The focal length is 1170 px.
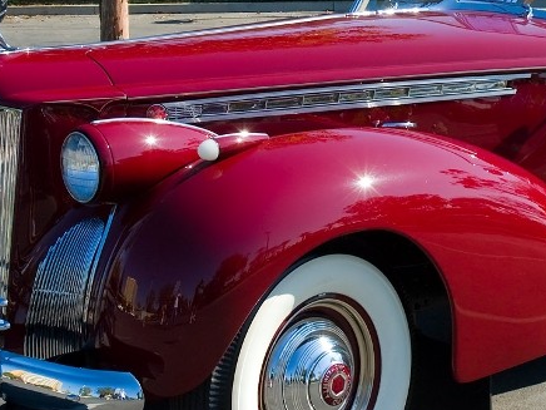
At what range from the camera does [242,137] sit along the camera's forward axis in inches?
131

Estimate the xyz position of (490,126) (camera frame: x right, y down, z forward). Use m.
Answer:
(0.70, -0.25, 3.70)

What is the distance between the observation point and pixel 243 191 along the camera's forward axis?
9.80ft

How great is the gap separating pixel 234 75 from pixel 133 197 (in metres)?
0.50

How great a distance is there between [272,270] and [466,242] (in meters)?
0.64

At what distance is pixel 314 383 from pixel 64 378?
2.20 feet

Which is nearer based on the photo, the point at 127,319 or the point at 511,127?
the point at 127,319

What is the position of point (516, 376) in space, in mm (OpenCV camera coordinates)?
(887, 628, 4224)

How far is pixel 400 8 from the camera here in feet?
15.2

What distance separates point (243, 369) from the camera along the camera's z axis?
118 inches

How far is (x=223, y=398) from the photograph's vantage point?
9.74ft

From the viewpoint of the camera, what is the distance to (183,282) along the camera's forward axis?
2873 millimetres

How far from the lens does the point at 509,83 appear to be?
3710mm

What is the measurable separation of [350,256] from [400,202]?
199 millimetres

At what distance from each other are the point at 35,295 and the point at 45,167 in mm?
349

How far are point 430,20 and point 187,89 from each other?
46.9 inches

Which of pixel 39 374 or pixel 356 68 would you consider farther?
pixel 356 68

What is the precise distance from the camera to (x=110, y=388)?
2.88 m

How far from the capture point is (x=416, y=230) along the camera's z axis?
10.4 ft

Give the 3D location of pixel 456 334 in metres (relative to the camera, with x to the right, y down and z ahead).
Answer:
(0.52, 0.37, 3.29)

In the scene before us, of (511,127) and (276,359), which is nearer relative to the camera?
(276,359)
